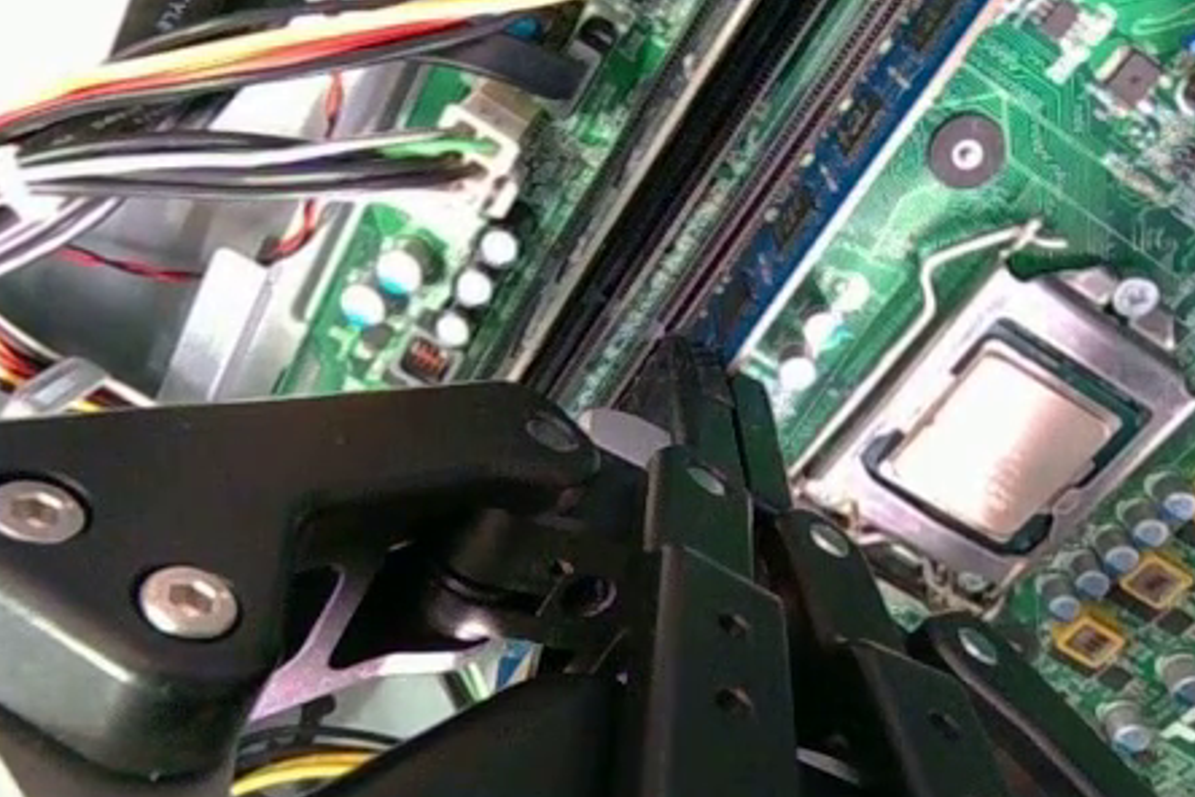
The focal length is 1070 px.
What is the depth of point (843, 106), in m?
0.168
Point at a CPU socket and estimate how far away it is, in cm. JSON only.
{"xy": [989, 440], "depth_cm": 19.2}
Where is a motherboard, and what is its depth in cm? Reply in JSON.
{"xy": [1056, 162], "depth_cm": 17.0}
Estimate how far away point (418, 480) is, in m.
0.103
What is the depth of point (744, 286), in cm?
18.5
